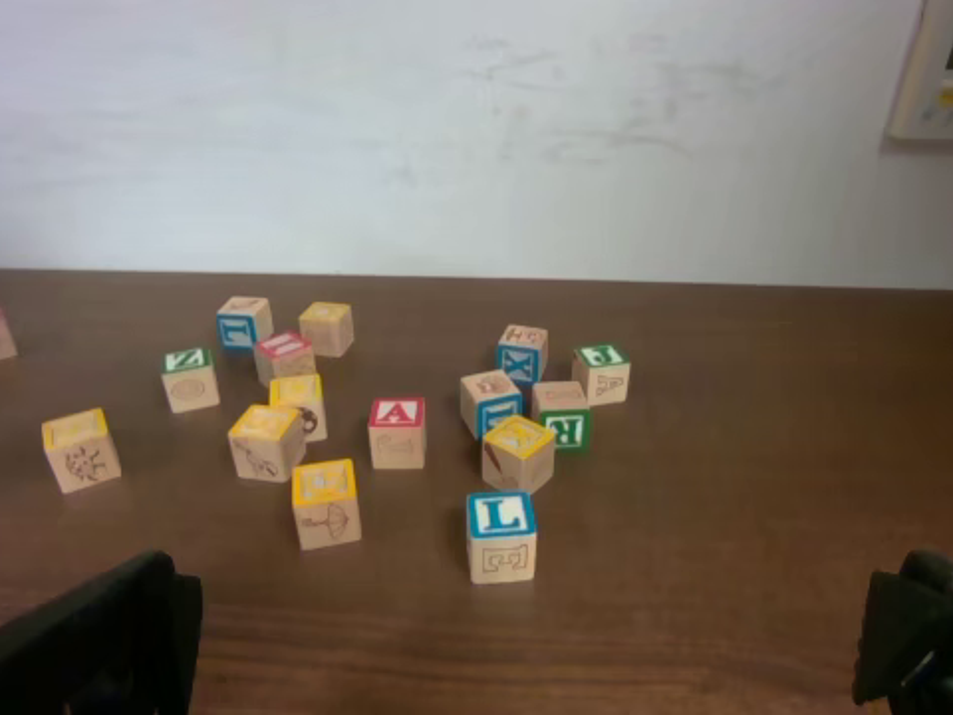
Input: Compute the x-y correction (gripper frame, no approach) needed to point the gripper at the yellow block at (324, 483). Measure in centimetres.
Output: Left by 8.7 cm / down by 12.1 cm
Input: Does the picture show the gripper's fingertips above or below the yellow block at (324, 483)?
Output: Below
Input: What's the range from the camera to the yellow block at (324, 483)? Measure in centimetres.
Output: 32.1 cm
